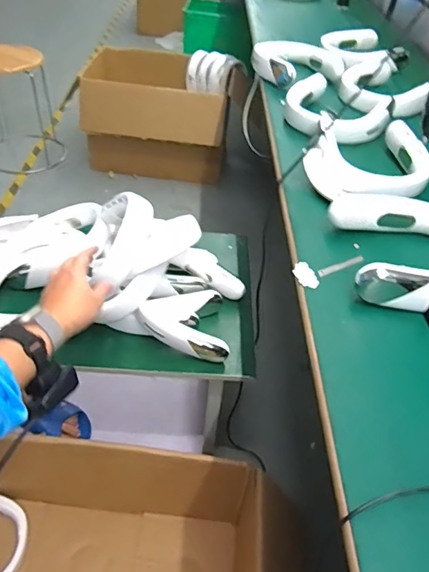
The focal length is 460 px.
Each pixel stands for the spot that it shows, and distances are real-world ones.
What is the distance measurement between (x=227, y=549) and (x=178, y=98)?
166.3 centimetres

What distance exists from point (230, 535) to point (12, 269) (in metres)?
0.777

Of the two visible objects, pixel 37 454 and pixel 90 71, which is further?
pixel 90 71

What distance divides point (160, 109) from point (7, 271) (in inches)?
51.63

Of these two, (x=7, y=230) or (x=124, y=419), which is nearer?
(x=7, y=230)

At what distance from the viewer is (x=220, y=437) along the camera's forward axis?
122.2cm

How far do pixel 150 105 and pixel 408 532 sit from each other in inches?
74.72

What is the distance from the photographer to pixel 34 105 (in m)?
2.429

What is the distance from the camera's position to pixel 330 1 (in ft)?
5.941

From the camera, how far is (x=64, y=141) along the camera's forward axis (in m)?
2.541

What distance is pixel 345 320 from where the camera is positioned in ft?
1.845

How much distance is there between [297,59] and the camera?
120.1cm

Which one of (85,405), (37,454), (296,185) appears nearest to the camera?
(296,185)

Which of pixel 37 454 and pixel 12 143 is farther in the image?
pixel 12 143

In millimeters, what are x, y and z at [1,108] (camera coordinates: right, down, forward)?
(-1080, -899, 2330)

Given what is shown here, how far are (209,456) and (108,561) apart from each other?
0.364 metres

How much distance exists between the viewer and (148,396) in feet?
3.918

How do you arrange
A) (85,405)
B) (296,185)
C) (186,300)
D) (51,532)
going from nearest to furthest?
(296,185) < (186,300) < (51,532) < (85,405)

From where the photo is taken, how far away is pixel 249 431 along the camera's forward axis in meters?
1.165

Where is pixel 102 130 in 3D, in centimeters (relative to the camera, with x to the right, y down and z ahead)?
(-49.5, -69.0, 202.8)

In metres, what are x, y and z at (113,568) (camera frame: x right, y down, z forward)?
(-0.221, 0.621, 1.005)

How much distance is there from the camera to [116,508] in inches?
42.88

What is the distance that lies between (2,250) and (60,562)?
27.29 inches
